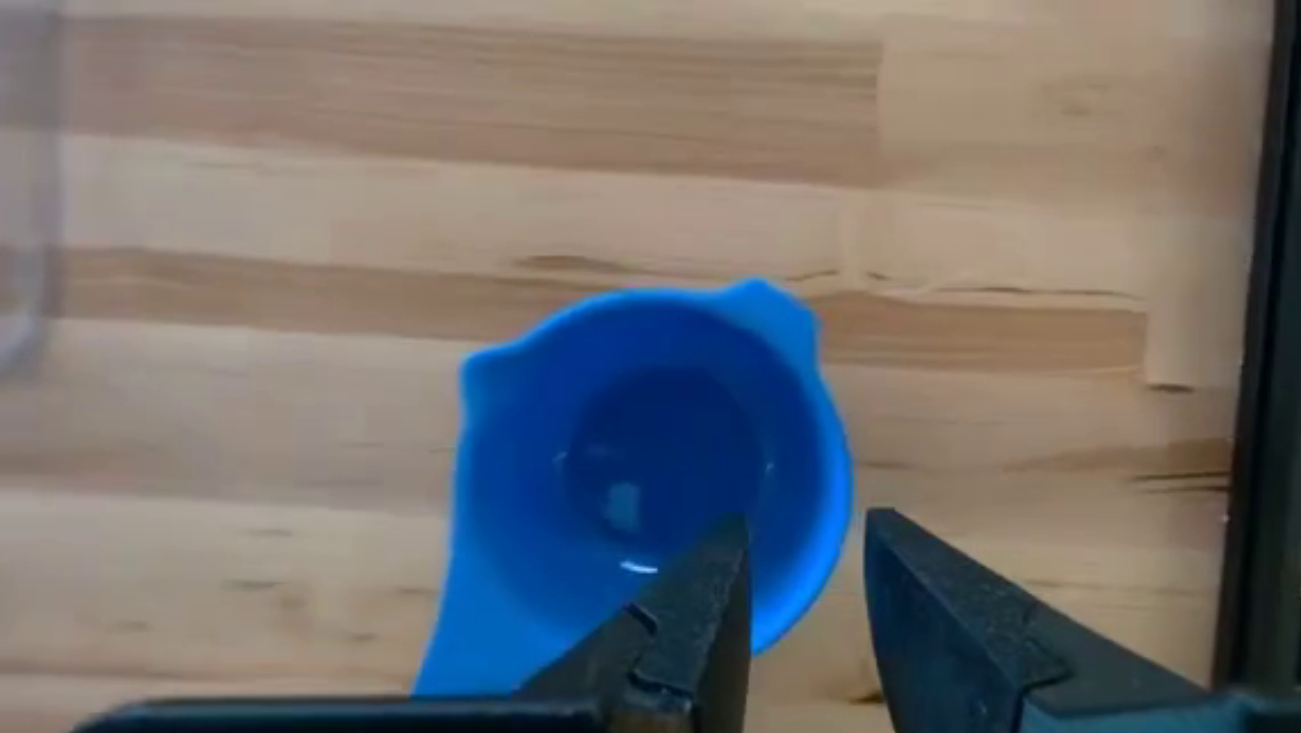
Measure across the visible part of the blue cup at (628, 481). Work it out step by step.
Physical size ≈ 7.7 cm
Edge pixels: (452, 510), (844, 447)
Size in the image = √((844 - 452)² + (510 - 447)²) = 397 px
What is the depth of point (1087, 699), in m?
0.056
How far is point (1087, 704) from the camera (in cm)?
5.6
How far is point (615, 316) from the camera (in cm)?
14.3
